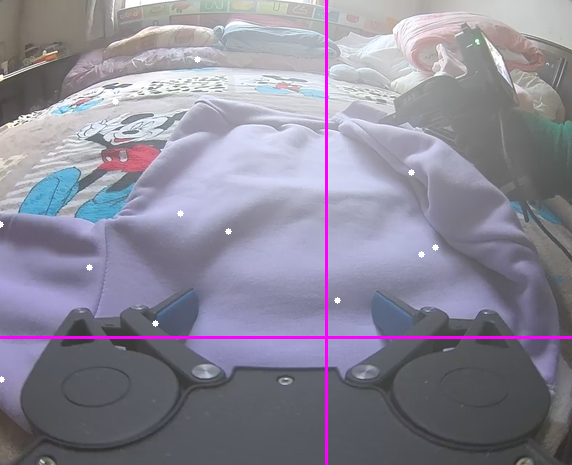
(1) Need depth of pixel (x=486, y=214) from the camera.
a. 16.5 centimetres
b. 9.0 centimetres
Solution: a
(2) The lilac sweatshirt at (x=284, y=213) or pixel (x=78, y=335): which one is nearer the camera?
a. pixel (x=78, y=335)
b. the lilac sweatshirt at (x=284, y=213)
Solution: a
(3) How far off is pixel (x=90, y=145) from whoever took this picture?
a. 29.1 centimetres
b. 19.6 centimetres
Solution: a
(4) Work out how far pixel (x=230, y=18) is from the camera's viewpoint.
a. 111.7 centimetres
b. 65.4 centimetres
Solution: a
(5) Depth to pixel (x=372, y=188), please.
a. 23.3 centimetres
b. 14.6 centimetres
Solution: a
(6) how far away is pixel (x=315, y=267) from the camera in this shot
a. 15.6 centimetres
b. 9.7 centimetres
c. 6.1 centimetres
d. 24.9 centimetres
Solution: a
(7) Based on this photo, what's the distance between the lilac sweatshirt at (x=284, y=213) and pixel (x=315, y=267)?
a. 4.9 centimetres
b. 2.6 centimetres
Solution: a
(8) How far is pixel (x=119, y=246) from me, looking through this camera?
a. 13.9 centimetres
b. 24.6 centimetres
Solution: a
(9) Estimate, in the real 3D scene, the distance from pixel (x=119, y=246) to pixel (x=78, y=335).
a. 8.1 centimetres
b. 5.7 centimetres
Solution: a
